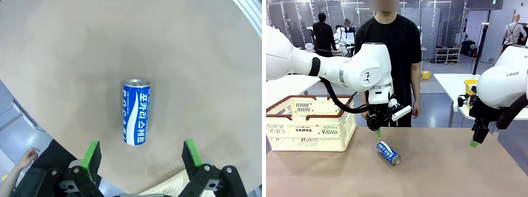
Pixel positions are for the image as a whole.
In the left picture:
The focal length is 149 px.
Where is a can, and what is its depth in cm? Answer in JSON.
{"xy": [137, 117], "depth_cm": 27.8}
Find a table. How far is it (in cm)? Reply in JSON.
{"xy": [81, 61], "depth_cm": 31.1}
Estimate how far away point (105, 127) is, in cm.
36.4
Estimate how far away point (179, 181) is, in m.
0.354
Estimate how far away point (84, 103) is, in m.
0.350
